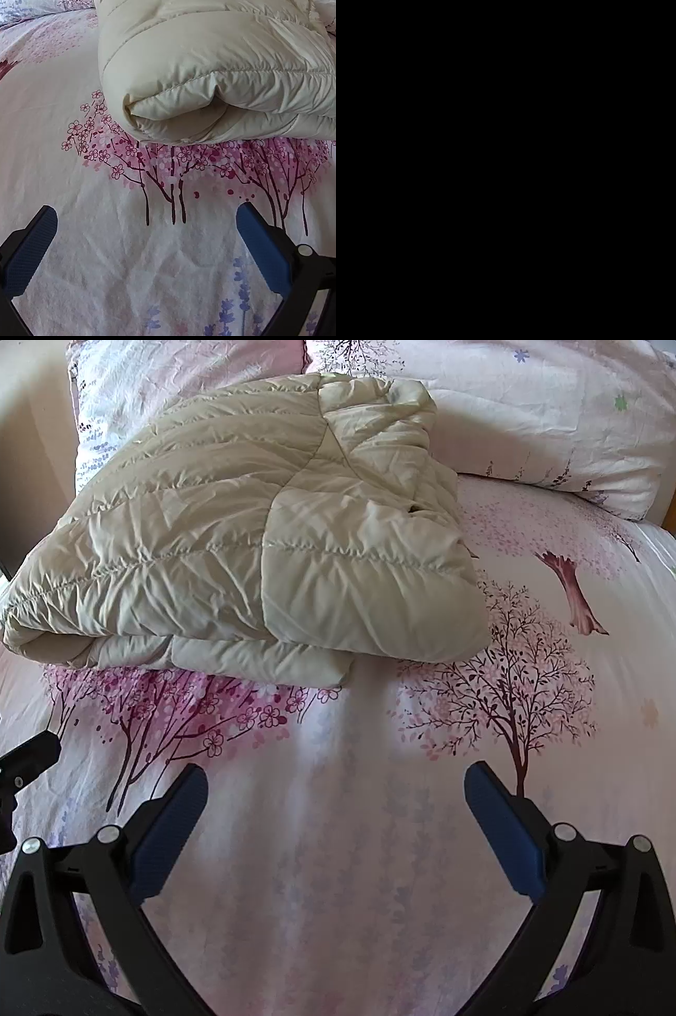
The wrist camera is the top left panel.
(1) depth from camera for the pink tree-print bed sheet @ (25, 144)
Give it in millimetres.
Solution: About 153 mm.
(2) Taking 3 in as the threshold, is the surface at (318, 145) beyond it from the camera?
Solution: Yes.
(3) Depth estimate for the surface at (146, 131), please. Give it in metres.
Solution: Roughly 0.110 m from the viewpoint.
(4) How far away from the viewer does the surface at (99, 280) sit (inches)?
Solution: It's about 4.5 in away.
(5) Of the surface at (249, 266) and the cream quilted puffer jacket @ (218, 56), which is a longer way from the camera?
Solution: I think the surface at (249, 266).
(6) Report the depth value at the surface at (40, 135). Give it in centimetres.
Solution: That's 15.9 cm.
